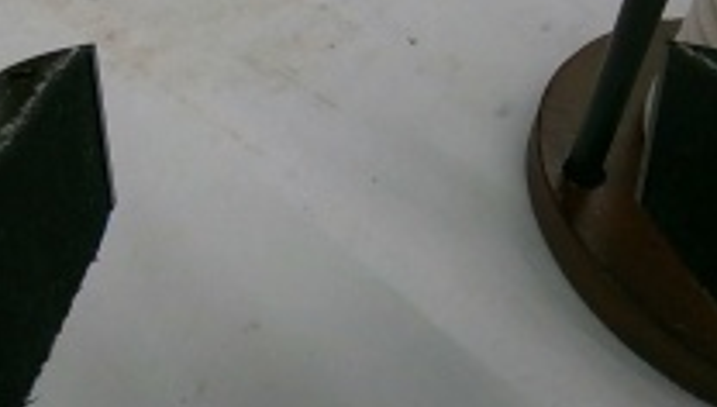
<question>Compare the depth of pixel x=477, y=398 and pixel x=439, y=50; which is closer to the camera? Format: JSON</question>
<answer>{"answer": "pixel x=477, y=398"}</answer>
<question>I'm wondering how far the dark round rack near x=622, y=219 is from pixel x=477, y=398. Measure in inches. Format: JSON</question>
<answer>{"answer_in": 1.8}</answer>
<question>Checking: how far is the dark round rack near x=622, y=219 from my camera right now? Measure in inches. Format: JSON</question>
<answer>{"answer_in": 5.8}</answer>
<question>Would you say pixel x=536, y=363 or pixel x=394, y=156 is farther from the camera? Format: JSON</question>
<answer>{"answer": "pixel x=394, y=156"}</answer>
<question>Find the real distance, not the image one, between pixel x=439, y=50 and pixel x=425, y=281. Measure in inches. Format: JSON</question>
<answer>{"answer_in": 2.8}</answer>
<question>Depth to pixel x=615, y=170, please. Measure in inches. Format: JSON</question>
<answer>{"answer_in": 6.1}</answer>
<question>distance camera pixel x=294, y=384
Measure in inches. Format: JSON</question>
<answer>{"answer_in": 5.2}</answer>
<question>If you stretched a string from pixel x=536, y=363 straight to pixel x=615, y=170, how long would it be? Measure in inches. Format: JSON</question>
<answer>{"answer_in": 1.7}</answer>
